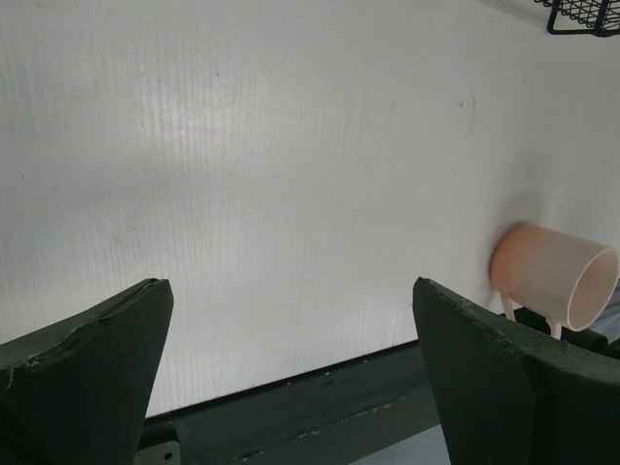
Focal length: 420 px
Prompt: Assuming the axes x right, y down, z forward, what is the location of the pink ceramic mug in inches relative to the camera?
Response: (9.7, 1.4, 15.7)

